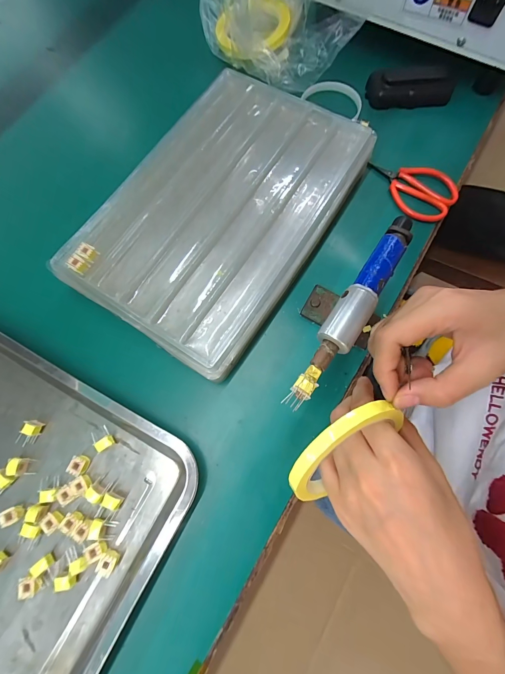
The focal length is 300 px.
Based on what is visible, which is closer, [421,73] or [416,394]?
[416,394]

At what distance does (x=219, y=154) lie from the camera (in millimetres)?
356

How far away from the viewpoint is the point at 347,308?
20.3 centimetres

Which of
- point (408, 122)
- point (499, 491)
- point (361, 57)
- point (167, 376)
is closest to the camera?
point (499, 491)

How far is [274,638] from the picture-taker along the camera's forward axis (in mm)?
808

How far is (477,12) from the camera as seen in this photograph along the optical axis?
0.334m

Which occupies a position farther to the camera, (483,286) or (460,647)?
(483,286)

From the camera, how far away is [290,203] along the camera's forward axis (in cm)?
32.7

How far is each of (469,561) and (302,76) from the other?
0.546m

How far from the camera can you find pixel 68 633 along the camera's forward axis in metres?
0.260

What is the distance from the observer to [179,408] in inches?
12.48

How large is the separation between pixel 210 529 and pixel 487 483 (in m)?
0.251

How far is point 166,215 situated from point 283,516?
33.6cm

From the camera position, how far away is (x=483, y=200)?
0.634m

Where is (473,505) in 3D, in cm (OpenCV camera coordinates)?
(19.6, 15.0, 26.4)

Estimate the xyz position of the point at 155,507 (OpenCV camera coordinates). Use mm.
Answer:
(-93, 163, 285)

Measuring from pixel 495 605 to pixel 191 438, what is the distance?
25.3 centimetres

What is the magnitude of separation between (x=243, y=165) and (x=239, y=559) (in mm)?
412

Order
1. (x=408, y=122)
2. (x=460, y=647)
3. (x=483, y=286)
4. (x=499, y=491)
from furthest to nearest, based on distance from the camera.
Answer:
1. (x=483, y=286)
2. (x=408, y=122)
3. (x=499, y=491)
4. (x=460, y=647)

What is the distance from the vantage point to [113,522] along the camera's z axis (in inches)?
11.03

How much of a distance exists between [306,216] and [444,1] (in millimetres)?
307

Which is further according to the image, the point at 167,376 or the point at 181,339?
the point at 167,376

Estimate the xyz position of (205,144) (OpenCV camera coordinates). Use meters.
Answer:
(-0.057, -0.234, 0.362)
